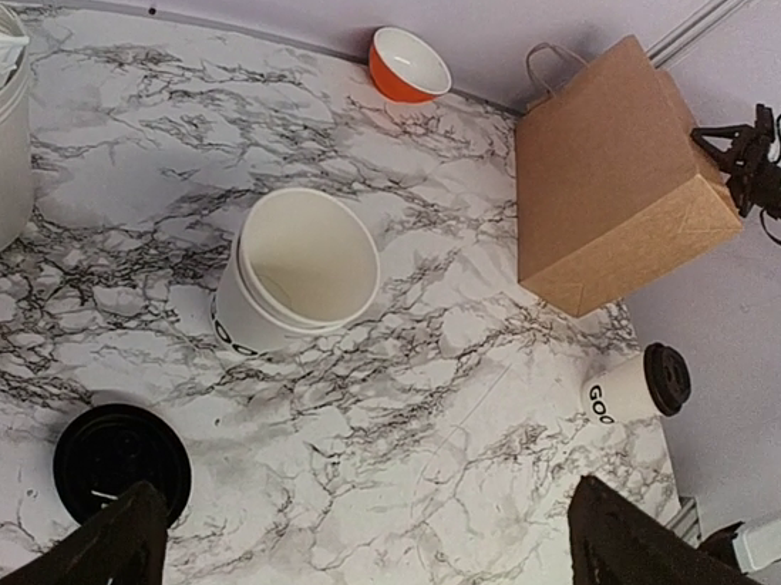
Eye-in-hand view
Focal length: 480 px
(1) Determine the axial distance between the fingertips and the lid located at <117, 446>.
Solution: 5.4 in
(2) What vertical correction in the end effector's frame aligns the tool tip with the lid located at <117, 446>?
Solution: Down: 5.4 in
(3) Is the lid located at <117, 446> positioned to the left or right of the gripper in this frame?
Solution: Left
